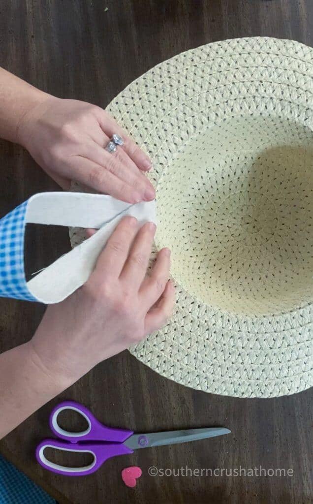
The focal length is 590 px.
spatial distance the scissors at (107, 440) to the gray scissor blade at (172, 437) (inches)	3.1
more distant of point (61, 323) / point (177, 10)	point (177, 10)
the gray scissor blade depth from viewpoint (inches)	26.7
nearer the camera, point (4, 258) or point (106, 66)	point (4, 258)
the scissors distance from viewpoint (inches)	27.1
